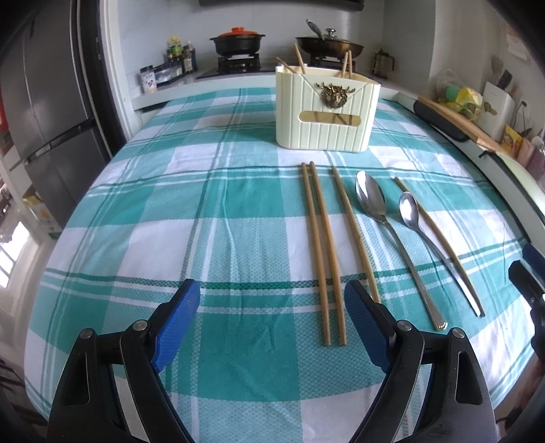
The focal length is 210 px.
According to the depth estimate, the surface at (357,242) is 7.8in from the camera.
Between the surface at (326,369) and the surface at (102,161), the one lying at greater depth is the surface at (102,161).
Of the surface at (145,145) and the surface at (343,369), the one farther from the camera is the surface at (145,145).
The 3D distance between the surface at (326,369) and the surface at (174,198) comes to 9.7in.
